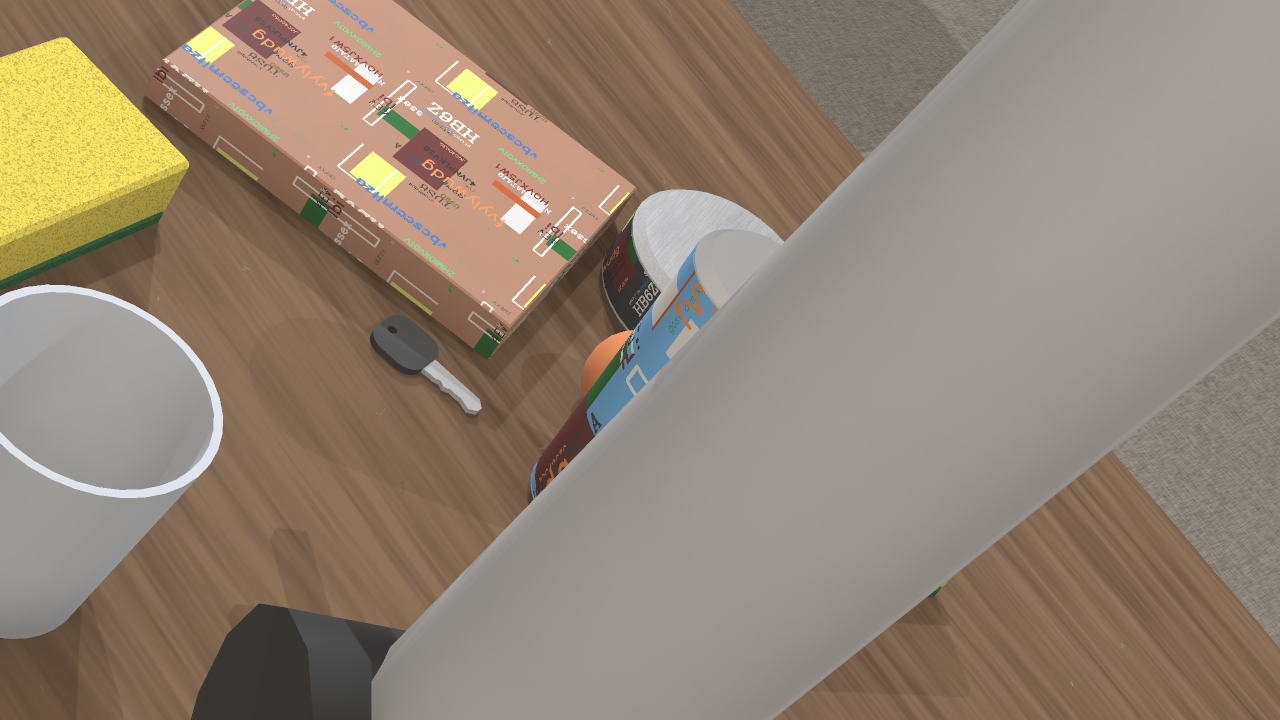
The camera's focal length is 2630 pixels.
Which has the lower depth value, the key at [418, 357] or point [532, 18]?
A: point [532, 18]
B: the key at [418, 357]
B
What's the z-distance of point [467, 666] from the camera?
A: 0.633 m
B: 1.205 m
A
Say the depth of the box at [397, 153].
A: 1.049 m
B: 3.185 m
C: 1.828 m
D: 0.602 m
A
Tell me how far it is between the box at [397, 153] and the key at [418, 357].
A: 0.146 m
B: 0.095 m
B
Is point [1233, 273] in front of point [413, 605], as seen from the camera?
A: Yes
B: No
A
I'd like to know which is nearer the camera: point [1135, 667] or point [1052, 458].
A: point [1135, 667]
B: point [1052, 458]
B
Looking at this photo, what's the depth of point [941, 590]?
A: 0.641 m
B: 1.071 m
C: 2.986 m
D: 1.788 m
B
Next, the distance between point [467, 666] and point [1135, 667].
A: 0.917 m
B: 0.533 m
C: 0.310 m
B
